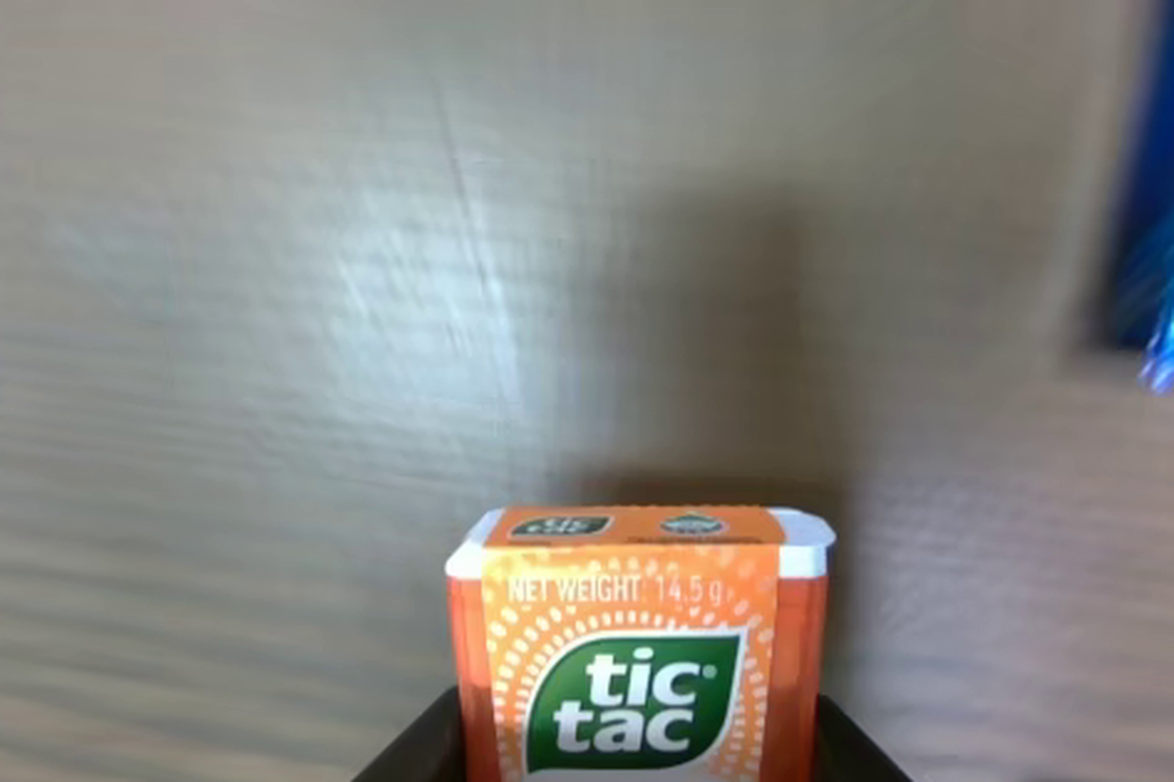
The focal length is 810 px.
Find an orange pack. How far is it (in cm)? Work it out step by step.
Position in the image: (636, 609)
Edge pixels: (462, 700), (815, 700)
Span in pixels = 815 - 462 = 353 px
Real span ~ 3.5 cm
Distance = focal length * real span / span in pixels = 810 * 3.5 / 353 = 8.0 cm
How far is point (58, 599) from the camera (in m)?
0.139
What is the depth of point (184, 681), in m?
0.141
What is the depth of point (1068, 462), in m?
0.132
